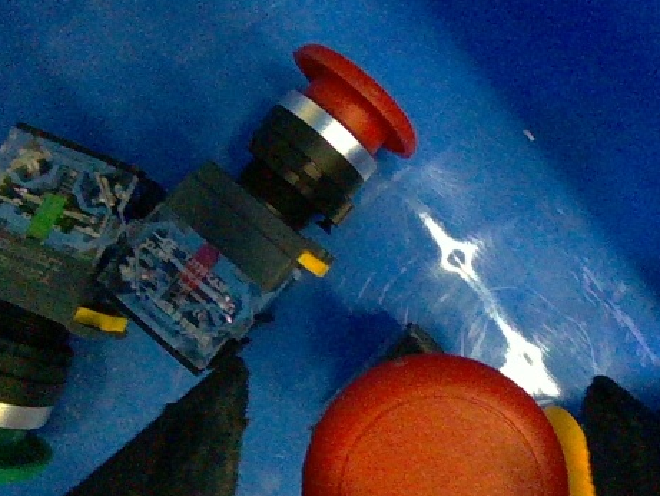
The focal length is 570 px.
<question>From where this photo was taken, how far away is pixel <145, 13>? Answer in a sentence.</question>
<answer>The depth is 16.0 centimetres.</answer>
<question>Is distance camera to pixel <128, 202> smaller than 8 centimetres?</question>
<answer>no</answer>
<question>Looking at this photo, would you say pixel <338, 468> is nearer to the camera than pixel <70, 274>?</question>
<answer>yes</answer>
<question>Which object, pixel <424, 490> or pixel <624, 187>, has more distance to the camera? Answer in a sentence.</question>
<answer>Pixel <624, 187>, it's more distant.</answer>
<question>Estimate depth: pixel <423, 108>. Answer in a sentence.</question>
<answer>It's 15.4 centimetres away.</answer>
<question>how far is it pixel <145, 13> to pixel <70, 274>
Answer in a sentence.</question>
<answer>They're about 7.9 centimetres apart.</answer>
